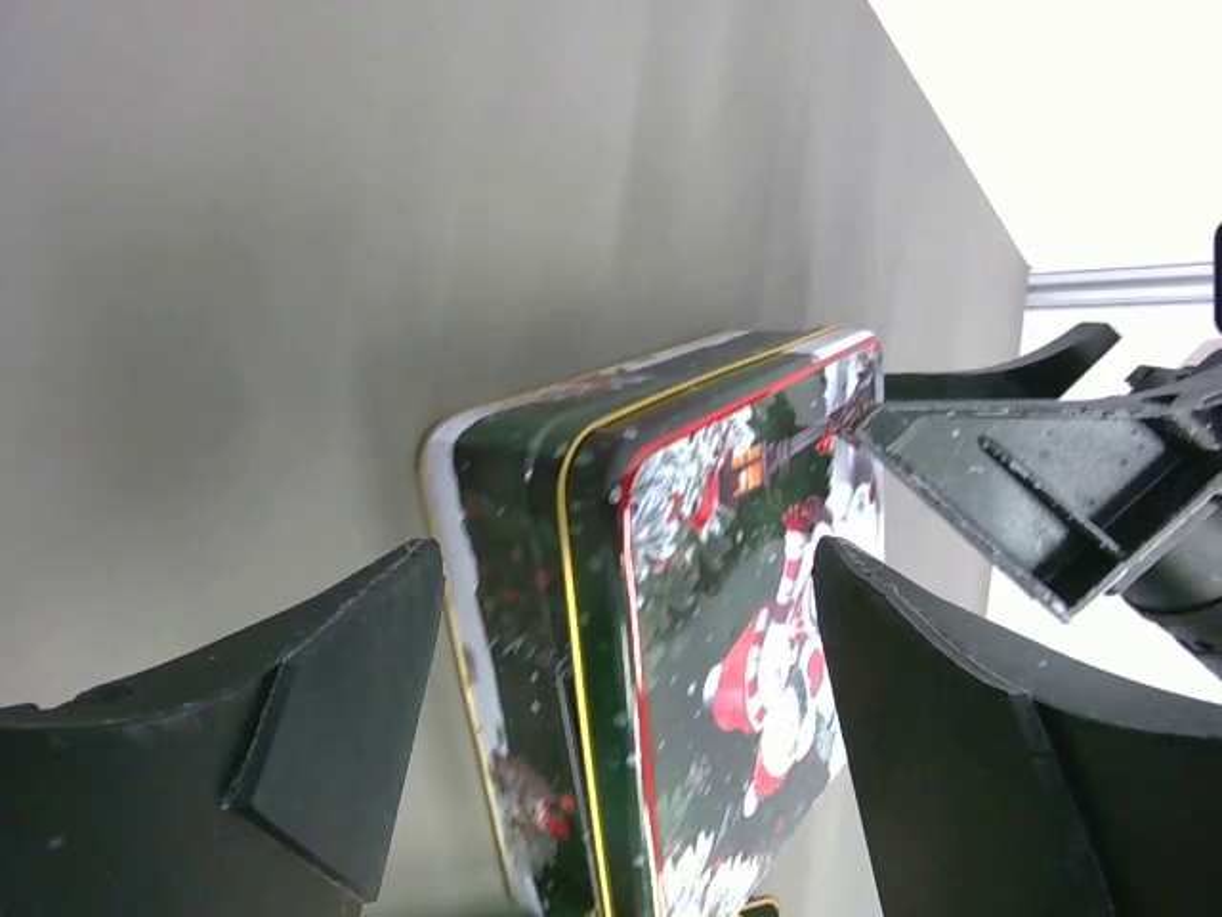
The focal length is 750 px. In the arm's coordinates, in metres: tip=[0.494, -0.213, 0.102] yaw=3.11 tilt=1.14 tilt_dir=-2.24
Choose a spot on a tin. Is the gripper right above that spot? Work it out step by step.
Tin: pixel (631, 514)
Going straight down, the gripper lands at: (534, 542)
Error right in the picture ≈ 0.012 m
Error up in the picture ≈ 0.006 m
Picture right, in the arm's axes = (cos(yaw), sin(yaw)) = (cos(3.11), sin(3.11)) = (-1.000, 0.032)
Picture up, in the arm's axes = (-sin(yaw), cos(yaw)) = (-0.032, -1.000)
Move = error right × picture right + error up × picture up = 0.012 × (-1.000, 0.032) + 0.006 × (-0.032, -1.000) = (-0.012, -0.006) m
New position = tip + move = (0.494, -0.213) + (-0.012, -0.006) = (0.482, -0.219) m
Length of the move = √((-0.012)² + (-0.006)²) = 0.013 m
Lined up (within 0.02 m)? 0.013 < 0.02, so yes
